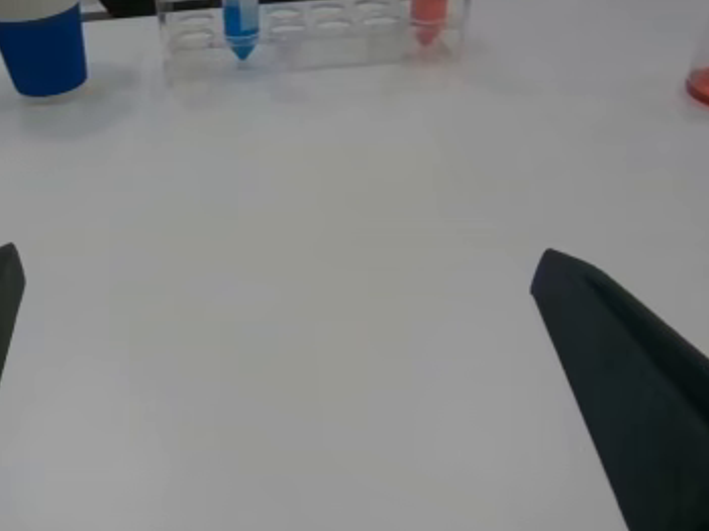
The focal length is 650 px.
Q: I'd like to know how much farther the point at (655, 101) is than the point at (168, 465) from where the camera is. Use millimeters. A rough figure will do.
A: 250
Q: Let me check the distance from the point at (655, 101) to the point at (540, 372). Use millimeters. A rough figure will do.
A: 282
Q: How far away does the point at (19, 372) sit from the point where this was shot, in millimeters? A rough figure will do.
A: 278
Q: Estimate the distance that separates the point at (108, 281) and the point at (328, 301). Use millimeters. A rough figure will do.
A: 117
